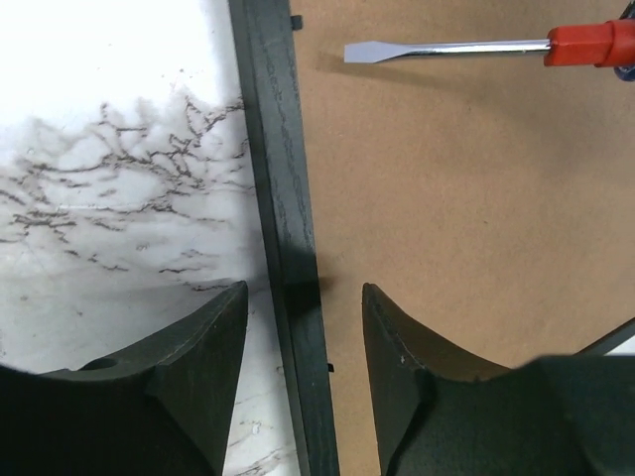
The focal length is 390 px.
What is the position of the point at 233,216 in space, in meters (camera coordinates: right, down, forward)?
(-0.032, -0.010, 0.144)

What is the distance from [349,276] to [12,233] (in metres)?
0.118

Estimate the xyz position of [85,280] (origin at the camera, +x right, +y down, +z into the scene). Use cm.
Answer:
(-7.6, 1.2, 12.5)

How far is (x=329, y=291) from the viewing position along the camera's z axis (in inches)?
6.55

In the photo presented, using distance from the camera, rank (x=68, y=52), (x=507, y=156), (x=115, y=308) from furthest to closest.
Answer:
1. (x=507, y=156)
2. (x=115, y=308)
3. (x=68, y=52)

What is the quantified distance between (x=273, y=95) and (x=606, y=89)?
0.205 m

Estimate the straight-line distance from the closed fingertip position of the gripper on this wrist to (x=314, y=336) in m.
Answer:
0.021

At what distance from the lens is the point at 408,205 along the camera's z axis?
0.173 m

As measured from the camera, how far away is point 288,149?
0.437 ft

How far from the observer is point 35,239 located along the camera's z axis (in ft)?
0.379

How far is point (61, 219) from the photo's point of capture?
0.385 feet

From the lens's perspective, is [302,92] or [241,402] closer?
[302,92]

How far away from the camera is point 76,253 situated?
0.399 ft

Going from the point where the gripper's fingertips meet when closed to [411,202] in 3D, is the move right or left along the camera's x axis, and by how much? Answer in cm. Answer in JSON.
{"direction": "right", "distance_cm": 4.7}

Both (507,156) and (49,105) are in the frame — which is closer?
(49,105)

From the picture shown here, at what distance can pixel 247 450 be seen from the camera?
17.4 cm

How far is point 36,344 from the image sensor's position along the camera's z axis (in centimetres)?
12.2

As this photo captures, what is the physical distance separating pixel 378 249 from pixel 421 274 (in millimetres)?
31

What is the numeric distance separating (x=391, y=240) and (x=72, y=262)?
12.2 centimetres

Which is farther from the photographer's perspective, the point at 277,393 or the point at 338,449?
the point at 338,449

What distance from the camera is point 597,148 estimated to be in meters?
0.231

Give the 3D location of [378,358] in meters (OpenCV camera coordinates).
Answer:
(0.016, 0.032, 0.108)

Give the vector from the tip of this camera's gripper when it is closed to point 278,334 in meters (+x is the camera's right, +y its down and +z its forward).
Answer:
(-0.011, 0.020, 0.015)

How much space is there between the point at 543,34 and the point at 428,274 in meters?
0.128

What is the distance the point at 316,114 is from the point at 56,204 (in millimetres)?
90

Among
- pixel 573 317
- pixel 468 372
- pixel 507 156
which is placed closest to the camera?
pixel 468 372

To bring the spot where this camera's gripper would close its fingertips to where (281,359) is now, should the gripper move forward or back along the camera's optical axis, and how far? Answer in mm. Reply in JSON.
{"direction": "forward", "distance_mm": 21}
